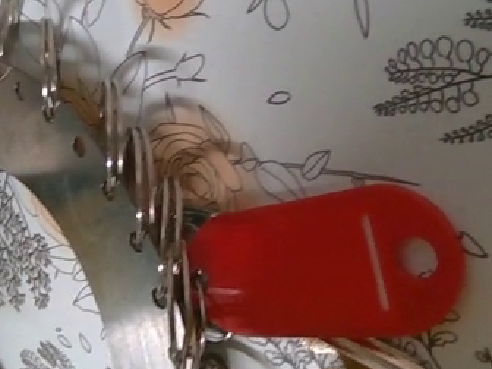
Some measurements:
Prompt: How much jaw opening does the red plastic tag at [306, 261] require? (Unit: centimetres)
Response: 2.2 cm wide.

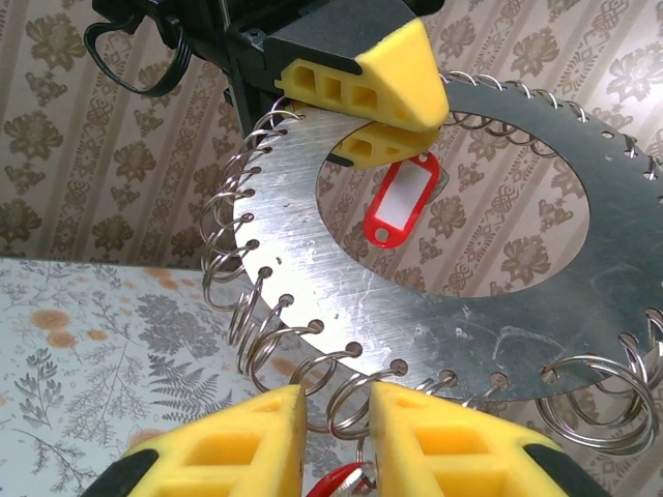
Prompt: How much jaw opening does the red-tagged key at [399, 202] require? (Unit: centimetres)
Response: 2.1 cm wide.

